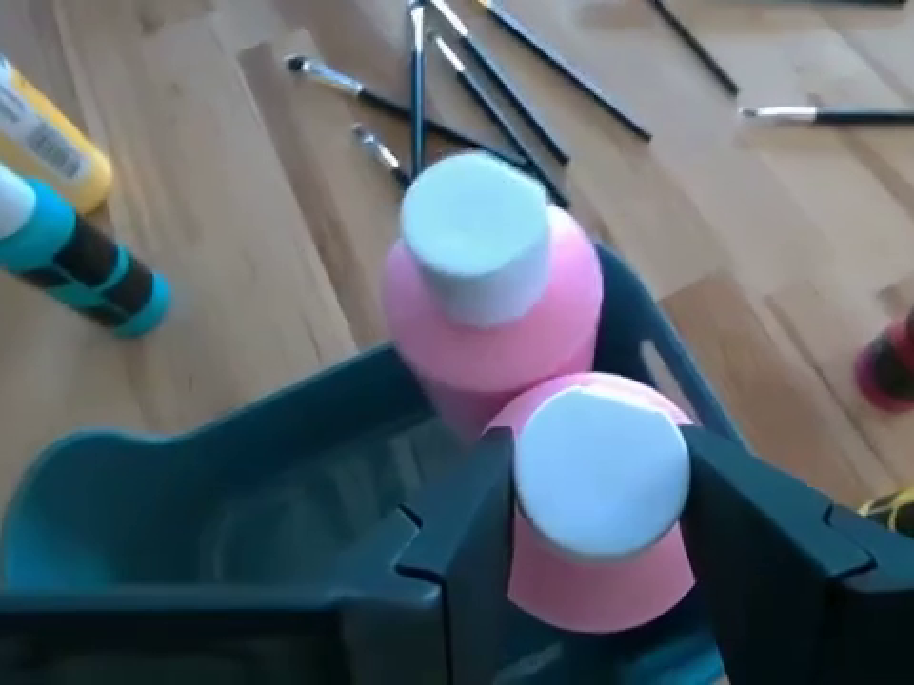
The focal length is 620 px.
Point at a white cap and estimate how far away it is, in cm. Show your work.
Position in the image: (476, 206)
Endpoints: (475, 153), (475, 326)
Apparent span = 326 − 153 = 173 px
True span ≈ 3.3 cm
Distance from the camera = focal length × true span / apparent span = 620 × 3.3 / 173 = 11.8 cm
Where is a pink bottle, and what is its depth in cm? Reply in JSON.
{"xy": [492, 265], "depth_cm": 10.6}
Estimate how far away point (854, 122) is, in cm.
32.3
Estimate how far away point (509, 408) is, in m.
0.128
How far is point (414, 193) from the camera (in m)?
0.112
